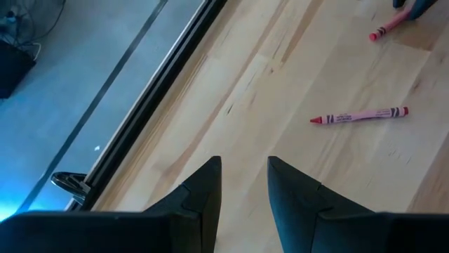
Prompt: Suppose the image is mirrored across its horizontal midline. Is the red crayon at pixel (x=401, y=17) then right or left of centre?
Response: right

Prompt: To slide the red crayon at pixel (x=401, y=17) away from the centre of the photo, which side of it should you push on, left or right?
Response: left

